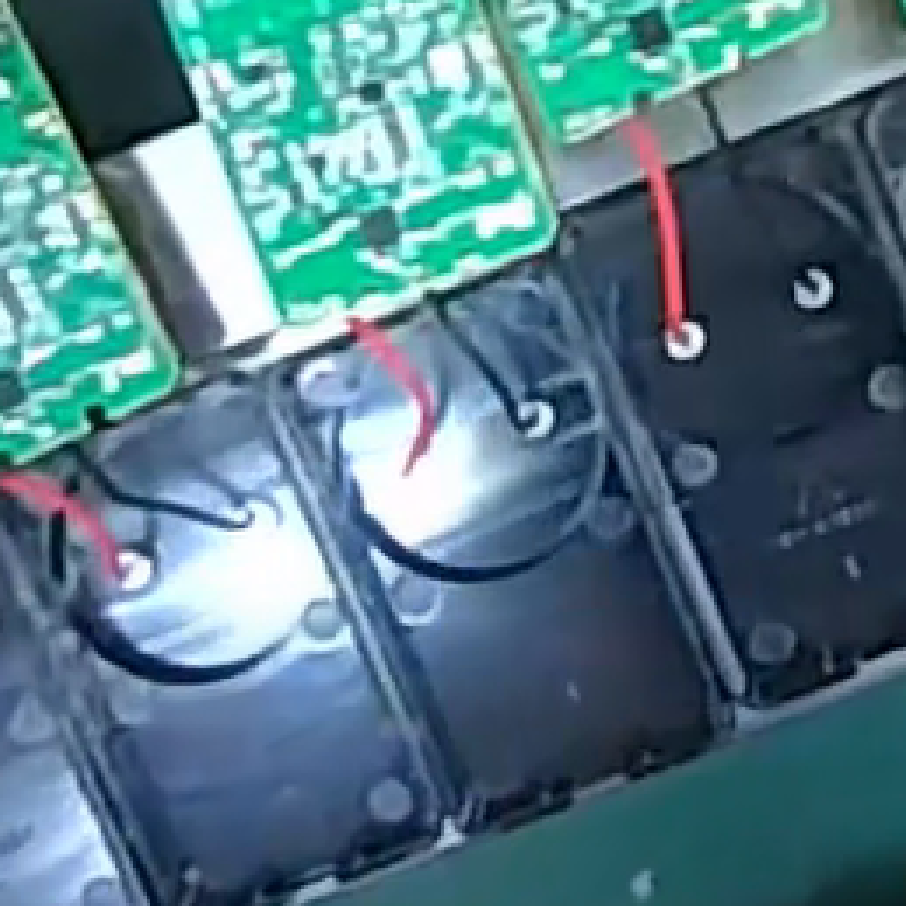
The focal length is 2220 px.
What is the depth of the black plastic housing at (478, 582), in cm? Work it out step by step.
Endpoints: (416, 315), (600, 785)
Actual size ≈ 7.0 cm
Size in the image = √((600 − 416)² + (785 − 315)²) = 505 px
Depth = focal length × actual size / size in the image = 2220 × 7.0 / 505 = 30.8 cm
